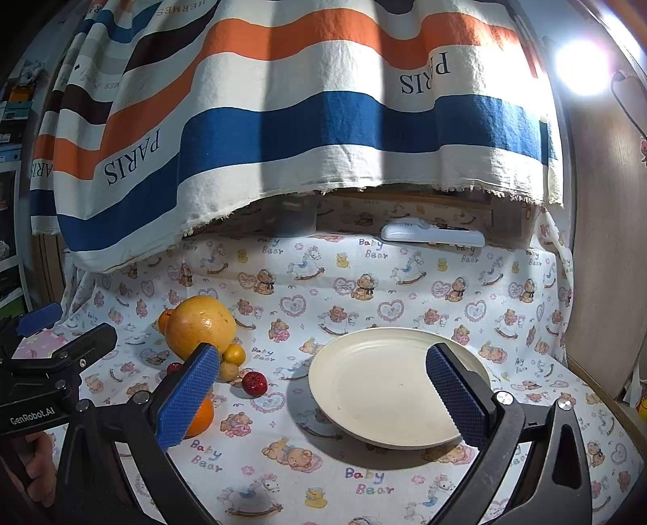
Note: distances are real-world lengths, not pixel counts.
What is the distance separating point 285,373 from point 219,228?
0.252 metres

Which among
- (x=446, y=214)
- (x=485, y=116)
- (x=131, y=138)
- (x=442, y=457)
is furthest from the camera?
(x=446, y=214)

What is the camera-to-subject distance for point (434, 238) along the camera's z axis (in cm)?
28.9

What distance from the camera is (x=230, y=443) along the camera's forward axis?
6.61 inches

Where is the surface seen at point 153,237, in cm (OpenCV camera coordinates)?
(-22.2, -4.6, 26.8)

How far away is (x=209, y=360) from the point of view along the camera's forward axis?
9.3 cm

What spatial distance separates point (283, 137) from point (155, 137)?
0.193 meters

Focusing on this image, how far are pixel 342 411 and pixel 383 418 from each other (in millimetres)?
40

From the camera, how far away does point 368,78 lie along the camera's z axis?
22.2 cm

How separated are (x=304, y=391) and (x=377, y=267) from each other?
0.174 m

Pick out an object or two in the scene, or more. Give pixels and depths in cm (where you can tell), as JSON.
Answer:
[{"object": "plate", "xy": [387, 388], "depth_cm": 23.9}, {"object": "wooden wall", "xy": [598, 282]}, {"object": "white remote", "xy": [433, 234], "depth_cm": 28.9}, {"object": "pomelo", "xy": [200, 324], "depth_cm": 24.0}]

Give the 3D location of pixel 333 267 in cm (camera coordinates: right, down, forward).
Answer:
(1.3, -0.7, 31.6)

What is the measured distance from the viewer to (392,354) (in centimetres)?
29.3

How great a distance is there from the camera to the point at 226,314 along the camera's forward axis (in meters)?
0.275

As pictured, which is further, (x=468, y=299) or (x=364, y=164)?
(x=468, y=299)

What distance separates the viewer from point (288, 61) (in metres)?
0.220

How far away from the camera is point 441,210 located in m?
0.408

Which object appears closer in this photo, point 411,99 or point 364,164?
point 364,164
